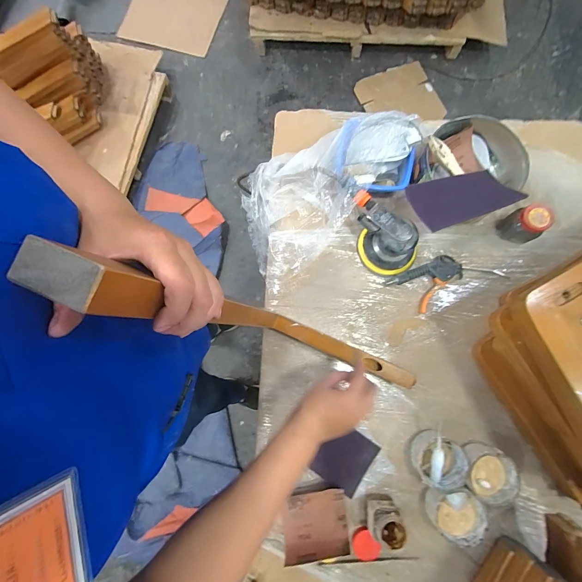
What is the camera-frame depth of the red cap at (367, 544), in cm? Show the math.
Edges: (364, 527), (364, 561)
Physical size across the view ≈ 5.8 cm
Size in pixels = 561 - 527 = 34 px
Focal length ≈ 300 px
Distance = focal length · physical size / size in pixels = 300 · 5.8 / 34 = 51.2 cm
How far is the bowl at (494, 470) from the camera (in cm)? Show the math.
Edges: (492, 447), (492, 506)
Physical size across the view ≈ 10.1 cm
Size in pixels = 506 - 447 = 59 px
Distance = focal length · physical size / size in pixels = 300 · 10.1 / 59 = 51.4 cm
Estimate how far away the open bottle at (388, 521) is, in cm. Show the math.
Edges: (374, 493), (393, 550)
Physical size across the view ≈ 9.9 cm
Size in pixels = √((393 - 374)² + (550 - 493)²) = 60 px
Distance = focal length · physical size / size in pixels = 300 · 9.9 / 60 = 49.5 cm
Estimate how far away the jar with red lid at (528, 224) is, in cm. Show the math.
Edges: (500, 237), (551, 210)
Physical size across the view ≈ 11.1 cm
Size in pixels = √((551 - 500)² + (237 - 210)²) = 58 px
Distance = focal length · physical size / size in pixels = 300 · 11.1 / 58 = 57.4 cm
